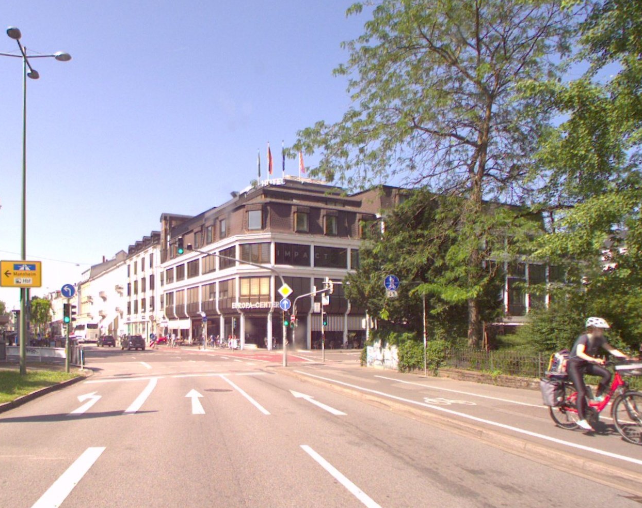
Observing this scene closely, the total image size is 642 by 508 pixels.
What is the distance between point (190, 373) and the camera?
21.1 m

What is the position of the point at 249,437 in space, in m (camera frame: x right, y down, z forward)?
(-1.08, 2.70, 7.23)

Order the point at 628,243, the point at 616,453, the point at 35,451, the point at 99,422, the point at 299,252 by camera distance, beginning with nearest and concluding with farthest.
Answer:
the point at 35,451, the point at 616,453, the point at 99,422, the point at 628,243, the point at 299,252

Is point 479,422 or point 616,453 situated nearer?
point 616,453

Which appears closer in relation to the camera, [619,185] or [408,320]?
[619,185]

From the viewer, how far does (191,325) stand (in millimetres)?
60939

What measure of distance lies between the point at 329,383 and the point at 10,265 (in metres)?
12.2

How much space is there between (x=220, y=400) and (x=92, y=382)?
26.0 feet

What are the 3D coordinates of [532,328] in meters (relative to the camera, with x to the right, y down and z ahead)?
(5.49, 2.13, 15.40)

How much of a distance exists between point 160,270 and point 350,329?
30647 mm

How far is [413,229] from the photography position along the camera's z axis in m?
23.5

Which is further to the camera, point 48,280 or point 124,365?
point 124,365

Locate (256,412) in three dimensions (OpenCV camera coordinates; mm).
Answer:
(-1322, 3175, 9974)

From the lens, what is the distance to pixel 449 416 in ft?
32.3

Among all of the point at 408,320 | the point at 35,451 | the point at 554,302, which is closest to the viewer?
the point at 35,451

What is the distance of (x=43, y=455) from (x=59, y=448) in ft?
1.10

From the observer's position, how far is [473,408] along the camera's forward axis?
10.9 meters

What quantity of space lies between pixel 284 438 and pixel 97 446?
110 inches

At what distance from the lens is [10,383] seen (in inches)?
511

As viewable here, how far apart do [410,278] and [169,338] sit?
143 feet

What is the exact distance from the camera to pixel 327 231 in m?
60.1

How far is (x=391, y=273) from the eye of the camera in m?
23.9

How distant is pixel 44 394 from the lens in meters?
12.6
